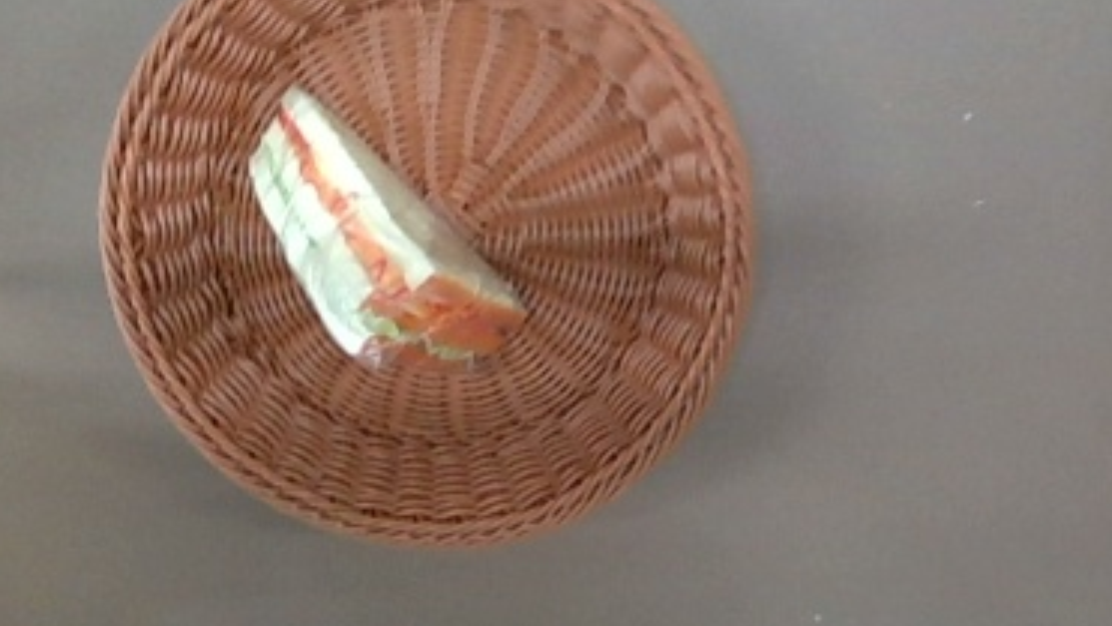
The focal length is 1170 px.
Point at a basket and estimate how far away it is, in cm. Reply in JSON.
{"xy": [517, 79], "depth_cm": 54.4}
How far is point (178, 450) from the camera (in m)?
0.61
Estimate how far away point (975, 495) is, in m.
0.61
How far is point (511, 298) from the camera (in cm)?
53.7
